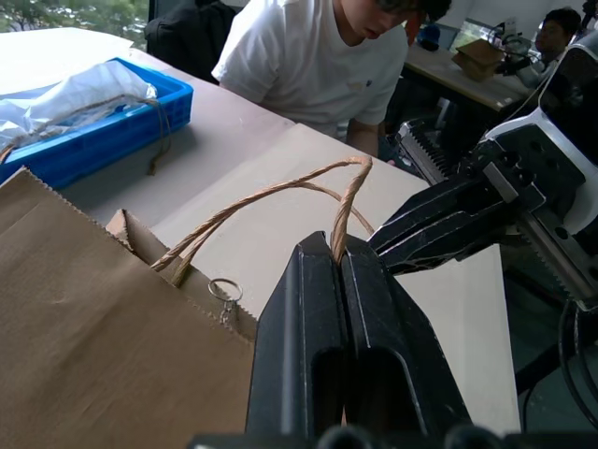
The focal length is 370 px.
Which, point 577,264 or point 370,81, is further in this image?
point 370,81

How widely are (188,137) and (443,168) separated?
423 mm

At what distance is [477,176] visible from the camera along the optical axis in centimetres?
15.3

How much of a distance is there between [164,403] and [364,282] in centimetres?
7.4

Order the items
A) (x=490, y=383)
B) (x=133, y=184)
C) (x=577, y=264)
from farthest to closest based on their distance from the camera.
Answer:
(x=133, y=184), (x=490, y=383), (x=577, y=264)

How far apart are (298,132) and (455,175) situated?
532mm

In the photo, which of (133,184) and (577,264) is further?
(133,184)

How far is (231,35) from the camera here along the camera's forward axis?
77.1 cm

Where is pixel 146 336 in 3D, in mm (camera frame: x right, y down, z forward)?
(-46, 33, 109)

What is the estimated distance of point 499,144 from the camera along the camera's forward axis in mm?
154

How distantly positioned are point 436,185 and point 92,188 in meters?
0.366

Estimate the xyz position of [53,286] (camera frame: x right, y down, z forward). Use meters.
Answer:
(-0.075, 0.018, 0.111)

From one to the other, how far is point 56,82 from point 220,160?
0.654 ft

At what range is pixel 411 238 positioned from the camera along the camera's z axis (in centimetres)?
13.8

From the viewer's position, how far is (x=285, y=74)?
2.674ft

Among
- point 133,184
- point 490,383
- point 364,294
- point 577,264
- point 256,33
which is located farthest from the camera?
point 256,33

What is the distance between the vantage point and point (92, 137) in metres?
0.378

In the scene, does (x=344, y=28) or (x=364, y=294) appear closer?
(x=364, y=294)

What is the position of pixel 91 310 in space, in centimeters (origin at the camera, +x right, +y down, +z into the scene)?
(-6.4, 2.6, 11.3)

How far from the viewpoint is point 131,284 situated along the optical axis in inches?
4.62

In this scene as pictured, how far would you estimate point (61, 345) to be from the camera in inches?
4.02

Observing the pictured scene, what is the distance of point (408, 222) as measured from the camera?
0.142m
